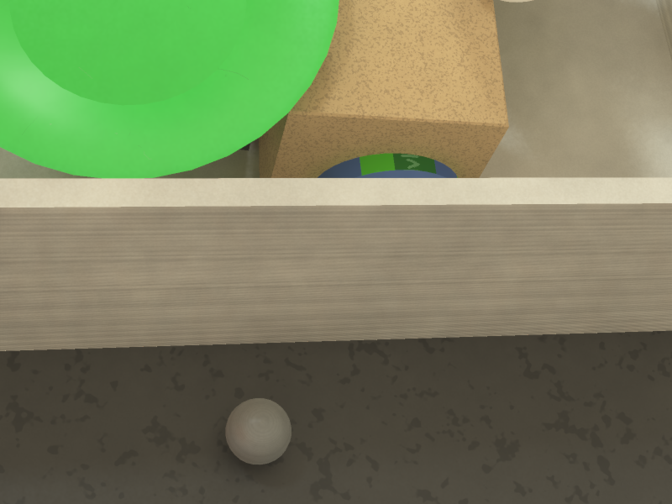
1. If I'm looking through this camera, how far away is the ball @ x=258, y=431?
approx. 43.7 cm
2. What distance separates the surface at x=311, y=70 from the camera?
approx. 42.1 cm
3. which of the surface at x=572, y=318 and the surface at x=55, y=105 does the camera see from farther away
the surface at x=572, y=318
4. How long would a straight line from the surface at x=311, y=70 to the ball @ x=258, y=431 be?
approx. 13.4 cm
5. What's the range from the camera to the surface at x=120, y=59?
approx. 43.0 cm
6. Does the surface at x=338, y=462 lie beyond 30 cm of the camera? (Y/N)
Y
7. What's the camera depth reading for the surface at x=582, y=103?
approx. 55.7 cm
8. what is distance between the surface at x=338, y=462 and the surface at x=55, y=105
approx. 17.4 cm
